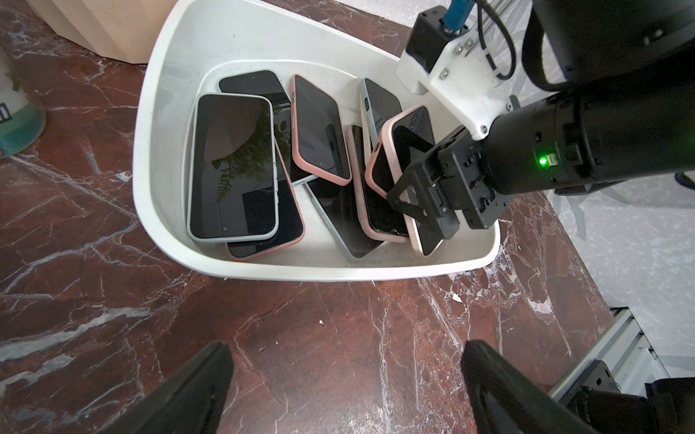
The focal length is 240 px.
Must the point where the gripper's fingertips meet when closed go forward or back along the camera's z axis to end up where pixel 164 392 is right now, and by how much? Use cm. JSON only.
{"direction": "back", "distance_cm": 2.8}

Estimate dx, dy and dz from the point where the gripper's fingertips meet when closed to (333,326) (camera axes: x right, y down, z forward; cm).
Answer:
(-1.3, 5.2, 14.5)

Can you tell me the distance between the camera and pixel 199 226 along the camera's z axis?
204 millimetres

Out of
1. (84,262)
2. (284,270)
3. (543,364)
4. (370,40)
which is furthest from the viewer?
(370,40)

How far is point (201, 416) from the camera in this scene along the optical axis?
81mm

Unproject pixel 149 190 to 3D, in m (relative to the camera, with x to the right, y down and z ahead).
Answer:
(-0.120, -0.015, 0.149)

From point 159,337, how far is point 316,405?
13.6 cm

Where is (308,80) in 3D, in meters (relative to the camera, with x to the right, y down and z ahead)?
(-0.051, -0.174, 0.335)

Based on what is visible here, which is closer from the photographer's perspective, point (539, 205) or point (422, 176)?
point (422, 176)

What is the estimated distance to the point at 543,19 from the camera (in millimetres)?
113

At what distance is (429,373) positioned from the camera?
26.6 centimetres

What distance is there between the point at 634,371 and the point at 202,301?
0.701 m

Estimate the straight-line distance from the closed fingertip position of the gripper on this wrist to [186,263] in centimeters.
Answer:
10.8

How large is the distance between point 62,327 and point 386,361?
0.259m

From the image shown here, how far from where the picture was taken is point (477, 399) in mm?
86

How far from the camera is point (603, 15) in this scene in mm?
97

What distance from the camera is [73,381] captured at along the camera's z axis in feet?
0.525

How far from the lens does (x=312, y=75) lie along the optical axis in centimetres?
33.2

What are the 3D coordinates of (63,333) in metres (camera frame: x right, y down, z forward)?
(-0.193, 0.076, 0.166)

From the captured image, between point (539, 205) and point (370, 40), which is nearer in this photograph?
point (370, 40)

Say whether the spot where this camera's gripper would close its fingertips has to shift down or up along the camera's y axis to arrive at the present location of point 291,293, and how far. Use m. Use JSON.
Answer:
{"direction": "down", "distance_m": 0.020}

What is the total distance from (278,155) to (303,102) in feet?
0.271

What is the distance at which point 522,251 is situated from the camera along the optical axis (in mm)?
433

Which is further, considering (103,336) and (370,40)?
(370,40)

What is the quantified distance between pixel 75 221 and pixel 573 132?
0.349m

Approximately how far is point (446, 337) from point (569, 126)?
0.792ft

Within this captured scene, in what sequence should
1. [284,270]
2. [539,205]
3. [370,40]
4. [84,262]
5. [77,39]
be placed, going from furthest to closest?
[539,205]
[370,40]
[77,39]
[84,262]
[284,270]
